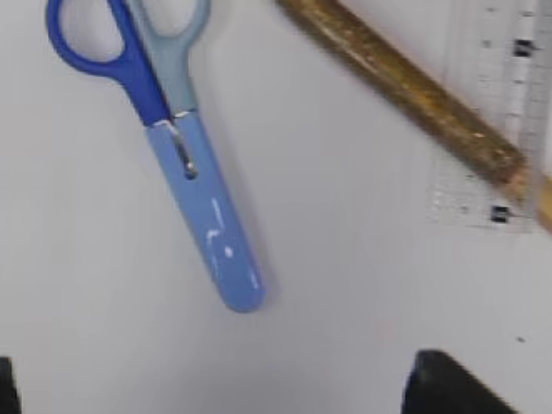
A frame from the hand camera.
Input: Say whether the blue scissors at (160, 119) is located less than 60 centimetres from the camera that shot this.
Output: Yep.
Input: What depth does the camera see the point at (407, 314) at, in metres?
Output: 0.279 metres.
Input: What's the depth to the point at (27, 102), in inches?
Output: 10.5 inches.
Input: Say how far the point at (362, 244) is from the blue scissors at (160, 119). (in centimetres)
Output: 7.9 centimetres.
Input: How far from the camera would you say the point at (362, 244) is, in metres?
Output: 0.276 metres.
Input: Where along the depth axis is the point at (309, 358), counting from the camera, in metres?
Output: 0.281 metres.
